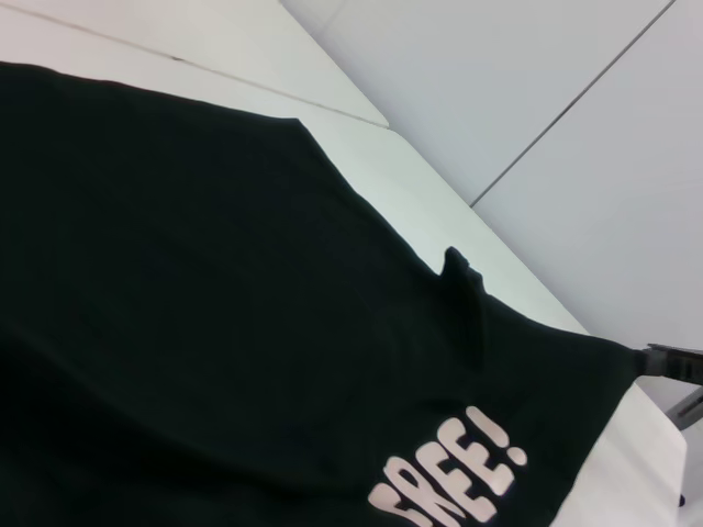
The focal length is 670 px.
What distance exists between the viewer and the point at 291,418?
346mm

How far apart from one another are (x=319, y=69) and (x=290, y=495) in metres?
0.764

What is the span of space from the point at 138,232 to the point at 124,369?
103 millimetres

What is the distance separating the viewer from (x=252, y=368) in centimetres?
35.4

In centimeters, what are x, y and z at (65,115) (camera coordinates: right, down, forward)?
(-16.8, -9.1, 40.6)

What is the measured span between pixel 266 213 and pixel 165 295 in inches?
5.99

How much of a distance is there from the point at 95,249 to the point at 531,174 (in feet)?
2.482

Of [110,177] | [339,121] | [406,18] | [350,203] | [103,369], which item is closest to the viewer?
[103,369]

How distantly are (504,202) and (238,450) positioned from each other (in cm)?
77.3

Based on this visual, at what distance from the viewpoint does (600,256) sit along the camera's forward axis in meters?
0.942

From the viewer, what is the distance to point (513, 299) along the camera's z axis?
79.3 cm

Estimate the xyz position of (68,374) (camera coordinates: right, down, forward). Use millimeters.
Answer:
(-107, 42, 262)

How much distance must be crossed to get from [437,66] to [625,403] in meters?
0.551

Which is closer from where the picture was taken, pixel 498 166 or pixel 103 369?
pixel 103 369

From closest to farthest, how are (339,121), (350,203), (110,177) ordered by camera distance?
(110,177) → (350,203) → (339,121)

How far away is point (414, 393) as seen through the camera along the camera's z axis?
0.440 meters

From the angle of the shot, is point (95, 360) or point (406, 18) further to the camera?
point (406, 18)

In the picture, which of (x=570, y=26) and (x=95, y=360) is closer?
(x=95, y=360)

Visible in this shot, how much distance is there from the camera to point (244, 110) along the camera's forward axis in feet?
2.059

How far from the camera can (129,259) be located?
1.154ft

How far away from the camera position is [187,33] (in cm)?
67.9

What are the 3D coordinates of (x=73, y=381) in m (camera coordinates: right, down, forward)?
(-0.105, 0.044, 0.261)

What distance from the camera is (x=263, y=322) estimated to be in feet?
1.275
